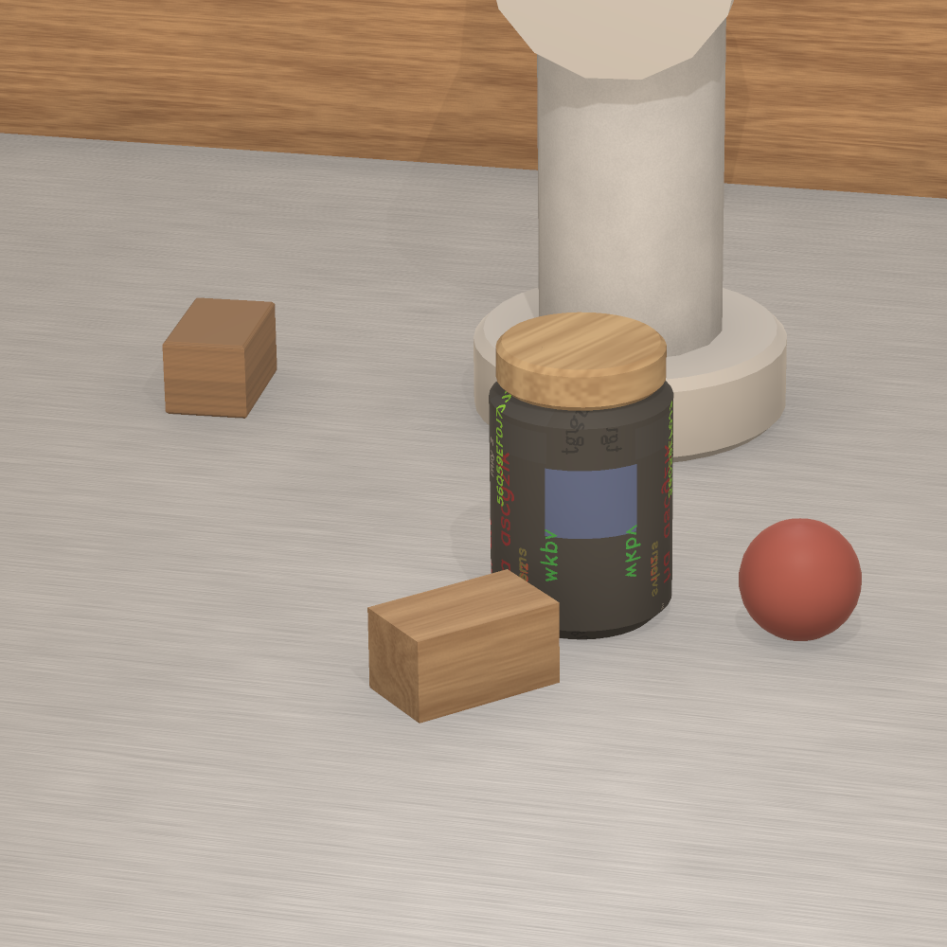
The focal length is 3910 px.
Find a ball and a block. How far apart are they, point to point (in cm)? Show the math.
Ball: pixel (800, 580), depth ≈ 134.0 cm
Block: pixel (463, 645), depth ≈ 130.9 cm
Offset in the image plane ≈ 11.7 cm
Depth offset = 134.0 - 130.9 = 3.1 cm
Straight-line distance = √(offset in the image plane² + depth offset²) = √(11.7² + 3.1²) = 12.1 cm
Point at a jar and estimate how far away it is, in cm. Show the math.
Position in the image: (584, 468)
Edge pixels: (580, 312), (580, 638)
Size in pixels = 638 - 312 = 326 px
Real size ≈ 11.4 cm
Depth = focal length · real size / size in pixels = 3910 · 11.4 / 326 = 136.7 cm
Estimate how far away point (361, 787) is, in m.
1.269
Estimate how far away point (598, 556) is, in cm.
135.0
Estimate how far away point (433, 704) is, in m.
1.311
